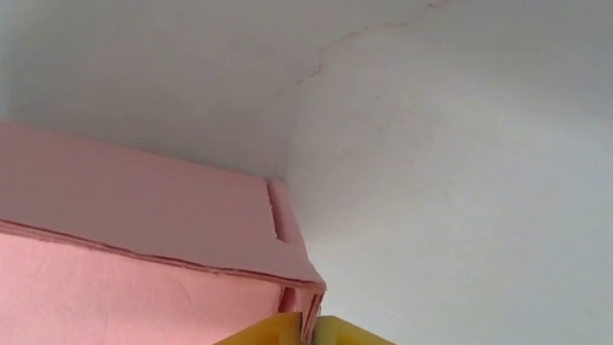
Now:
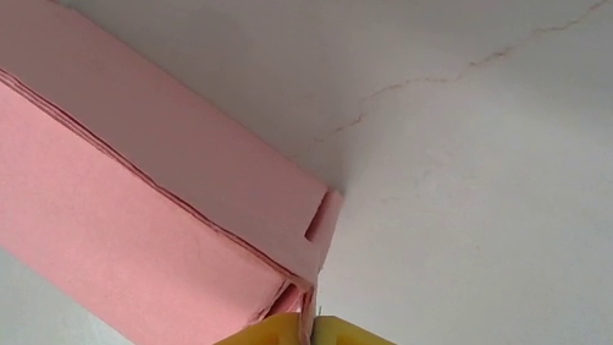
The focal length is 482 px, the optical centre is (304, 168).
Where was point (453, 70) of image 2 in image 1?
[411, 13]
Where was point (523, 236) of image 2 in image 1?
[492, 181]
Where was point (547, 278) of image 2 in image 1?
[520, 223]
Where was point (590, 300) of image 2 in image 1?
[566, 244]
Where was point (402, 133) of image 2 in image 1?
[362, 82]
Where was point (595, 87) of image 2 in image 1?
[558, 20]
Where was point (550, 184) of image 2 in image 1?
[517, 124]
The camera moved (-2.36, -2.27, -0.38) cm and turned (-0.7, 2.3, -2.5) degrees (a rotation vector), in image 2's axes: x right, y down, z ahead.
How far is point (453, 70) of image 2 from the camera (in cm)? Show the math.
In image 1: (411, 13)
Lens distortion: small
Without the rotation = (411, 13) rotated by (0.7, -2.3, 2.5) degrees = (398, 12)
Disparity in y = 12 - 70 = -58 px
Pixels from centre = 12 - 168 = -156 px
Depth = (focal length · move down - pixels from centre · move ahead) / disparity = (482 · (-2.27) - (-156) · (-0.38)) / (-58) = (-1094.14 - 59.28) / (-58) = -1153.42 / (-58) = 19.9 cm
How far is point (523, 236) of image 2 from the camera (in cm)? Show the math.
In image 1: (492, 181)
Lens distortion: small
Without the rotation = (492, 181) rotated by (0.7, -2.3, 2.5) degrees = (469, 183)
Disparity in x = 469 - 523 = -54 px
Pixels from centre = 469 - 304 = 165 px
Depth = (focal length · move right - pixels from centre · move ahead) / disparity = (482 · (-2.36) - 165 · (-0.38)) / (-54) = (-1137.52 - (-62.7)) / (-54) = -1074.82 / (-54) = 19.9 cm
